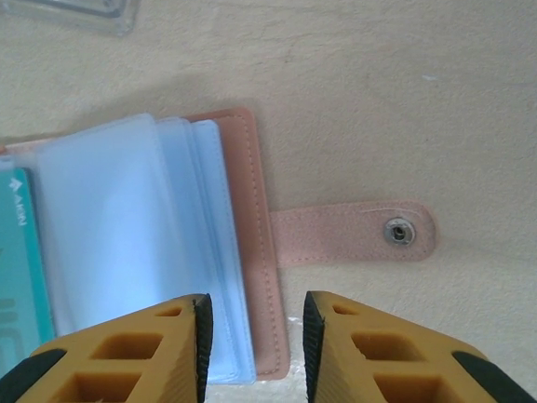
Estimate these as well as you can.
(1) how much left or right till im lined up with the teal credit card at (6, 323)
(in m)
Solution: 0.100 left
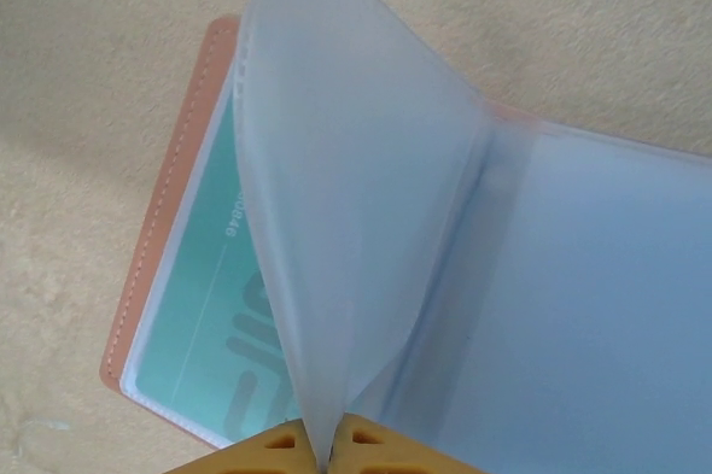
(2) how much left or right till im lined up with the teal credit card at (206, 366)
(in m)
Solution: 0.030 left
